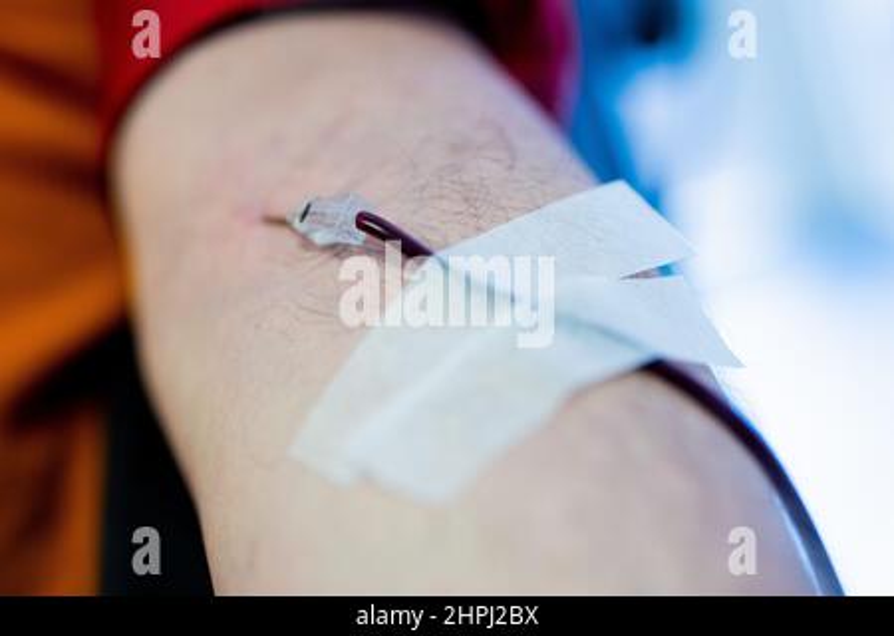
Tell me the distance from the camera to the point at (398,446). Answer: 11.2 inches
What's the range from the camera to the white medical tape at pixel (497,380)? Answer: 11.4 inches
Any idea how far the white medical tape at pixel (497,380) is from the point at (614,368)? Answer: 1.0 inches
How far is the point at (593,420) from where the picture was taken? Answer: 11.6 inches
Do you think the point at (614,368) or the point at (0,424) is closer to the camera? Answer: the point at (614,368)
